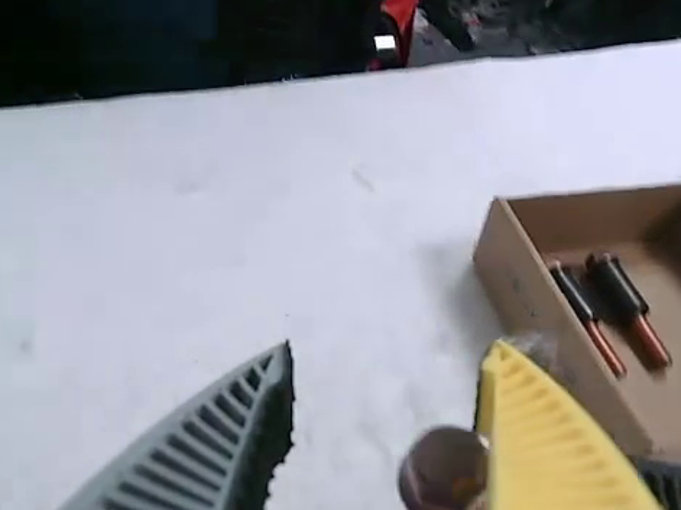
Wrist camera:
The estimated depth of the spot at pixel (5, 278) from the camera is 349mm.
Depth comparison of the spot at pixel (26, 285) and the spot at pixel (276, 98): the farther is the spot at pixel (276, 98).
From the lens, the spot at pixel (337, 500) is about 283mm away.
The distance from the spot at pixel (5, 278) to the spot at pixel (276, 98) is 236mm.
